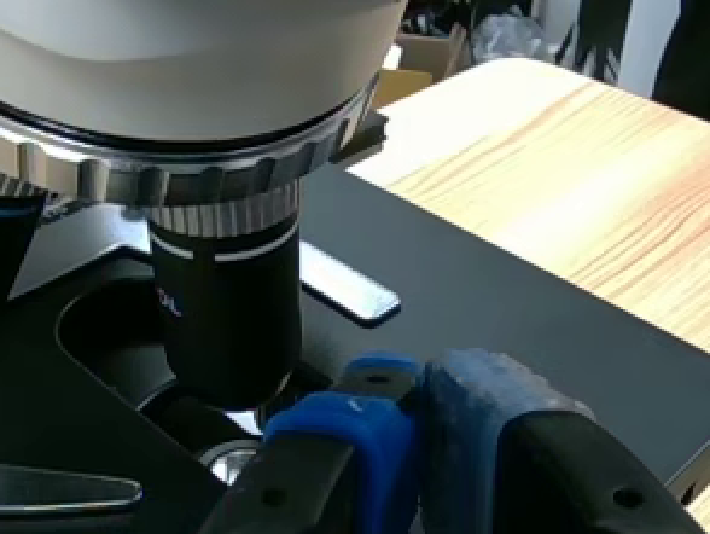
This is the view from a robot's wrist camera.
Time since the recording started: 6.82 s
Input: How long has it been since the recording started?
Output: 6.82 s
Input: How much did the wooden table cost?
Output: Can't tell from the photo.
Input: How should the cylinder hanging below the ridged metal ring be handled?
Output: Hold it gently by its sides and avoid touching or bumping its lower end.
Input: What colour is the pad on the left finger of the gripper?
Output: The pad on the left finger is blue.
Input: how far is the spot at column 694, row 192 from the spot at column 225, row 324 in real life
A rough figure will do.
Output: Approximately 49 centimetres.
